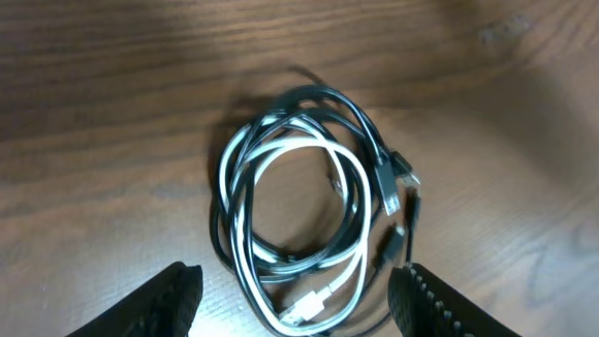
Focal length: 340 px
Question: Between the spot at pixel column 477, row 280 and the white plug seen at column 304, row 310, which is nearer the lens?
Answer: white plug seen at column 304, row 310

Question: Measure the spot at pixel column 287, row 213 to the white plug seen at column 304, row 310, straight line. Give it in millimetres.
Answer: 63

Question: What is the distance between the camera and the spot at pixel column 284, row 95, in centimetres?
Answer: 21.8

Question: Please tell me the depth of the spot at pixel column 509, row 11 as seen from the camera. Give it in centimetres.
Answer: 33.2

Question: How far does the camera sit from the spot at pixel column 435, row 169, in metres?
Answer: 0.278

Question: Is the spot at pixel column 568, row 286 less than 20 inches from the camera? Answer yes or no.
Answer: yes

